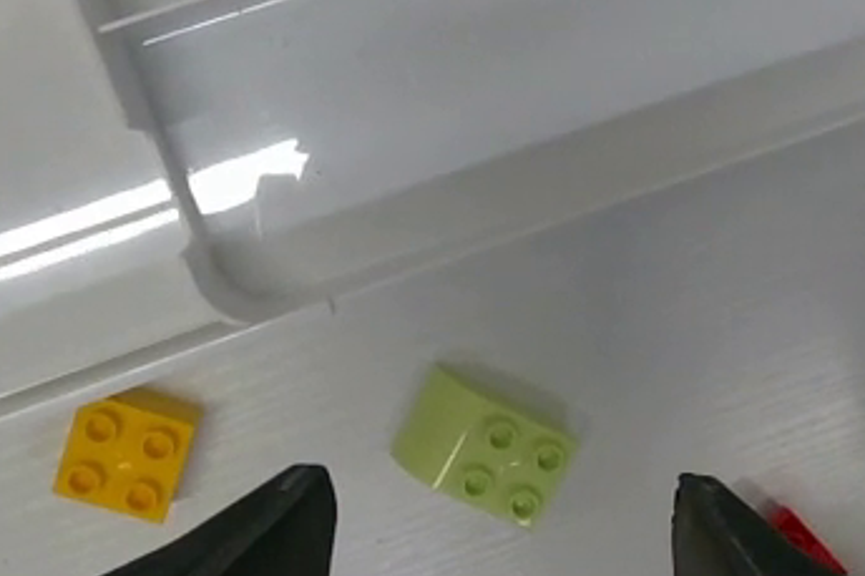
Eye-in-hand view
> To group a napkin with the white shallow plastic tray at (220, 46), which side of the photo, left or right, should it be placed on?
left
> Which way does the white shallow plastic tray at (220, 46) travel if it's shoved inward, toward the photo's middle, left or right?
right
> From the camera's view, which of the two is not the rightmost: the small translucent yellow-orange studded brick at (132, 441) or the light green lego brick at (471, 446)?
the small translucent yellow-orange studded brick
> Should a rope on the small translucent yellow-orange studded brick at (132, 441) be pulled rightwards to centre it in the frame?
yes
